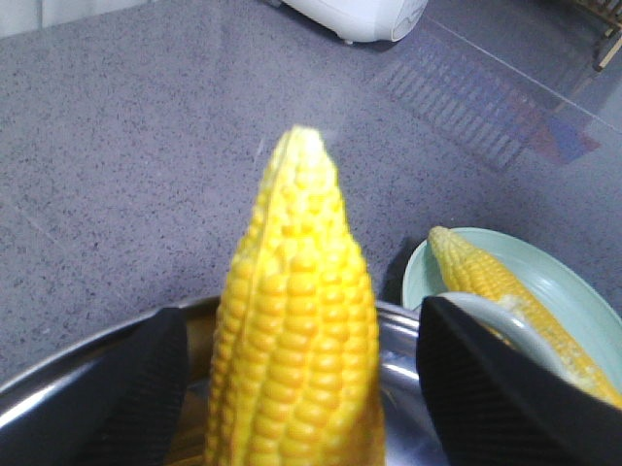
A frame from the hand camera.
Left or right of the claw is the pale green plate seen at (577, 306)? right
If the end effector travels 0.1 metres straight along where it's pointed, does it stop short of the pale green plate seen at (577, 306)? Yes
fingers to the gripped cob seen at (294, 388) how far
I need it in m. 0.024
